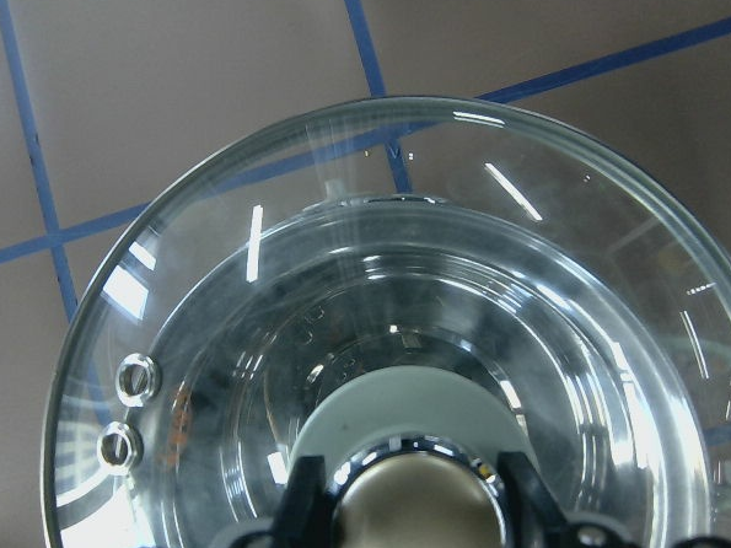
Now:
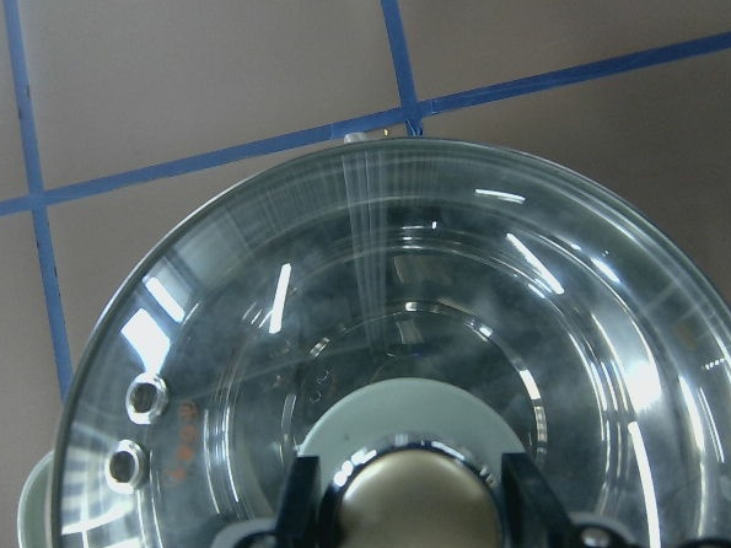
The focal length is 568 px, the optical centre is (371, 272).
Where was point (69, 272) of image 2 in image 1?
hidden
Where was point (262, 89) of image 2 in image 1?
[249, 120]
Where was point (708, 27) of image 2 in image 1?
[665, 29]
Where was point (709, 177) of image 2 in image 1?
[673, 174]
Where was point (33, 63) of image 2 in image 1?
[39, 112]
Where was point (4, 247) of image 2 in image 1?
[28, 284]
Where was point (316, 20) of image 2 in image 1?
[294, 51]
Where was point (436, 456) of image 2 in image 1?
moved
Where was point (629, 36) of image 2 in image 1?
[590, 43]
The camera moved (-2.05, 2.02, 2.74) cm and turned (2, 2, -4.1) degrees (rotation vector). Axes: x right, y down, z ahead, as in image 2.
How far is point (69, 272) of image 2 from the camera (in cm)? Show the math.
In image 1: hidden, so can't triangulate
Depth ≈ 35.8 cm
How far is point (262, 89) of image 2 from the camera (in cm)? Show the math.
In image 1: (249, 120)
Lens distortion: small
With the camera's turn undone = (249, 120) rotated by (-2, -2, 4.1) degrees = (240, 131)
Disparity in y = 131 - 89 = 42 px
Pixels from centre = 131 - 272 = -141 px
Depth = (focal length × move down - pixels from centre × move ahead) / disparity = (568 × 2.02 - (-141) × 2.74) / 42 = (1147.36 - (-386.34)) / 42 = 1533.7 / 42 = 36.5 cm
